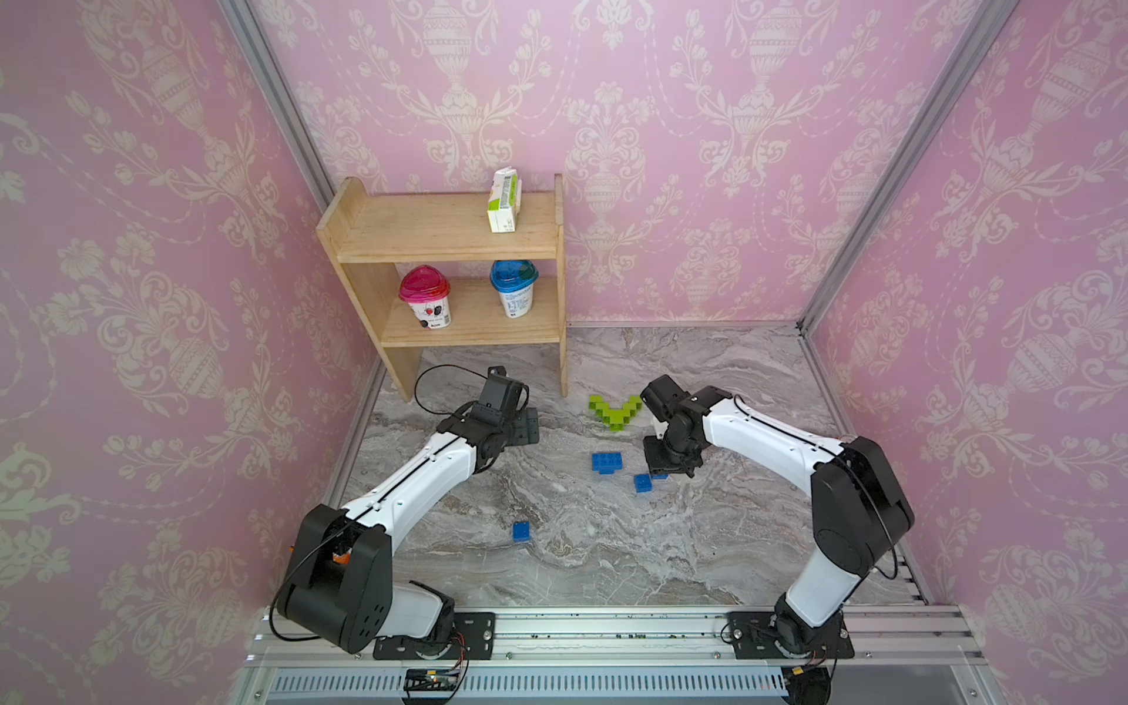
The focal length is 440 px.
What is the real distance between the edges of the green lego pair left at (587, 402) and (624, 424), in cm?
10.0
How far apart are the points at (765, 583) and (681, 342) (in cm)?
60.6
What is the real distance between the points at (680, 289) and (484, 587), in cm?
84.4
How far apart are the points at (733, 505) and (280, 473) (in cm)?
89.0
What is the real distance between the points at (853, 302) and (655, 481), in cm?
67.1
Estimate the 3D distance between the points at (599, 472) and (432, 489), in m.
0.478
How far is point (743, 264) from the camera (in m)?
1.110
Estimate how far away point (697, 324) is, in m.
1.251
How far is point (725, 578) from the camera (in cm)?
81.4
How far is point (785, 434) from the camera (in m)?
0.545
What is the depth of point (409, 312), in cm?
88.0
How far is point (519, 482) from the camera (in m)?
0.935
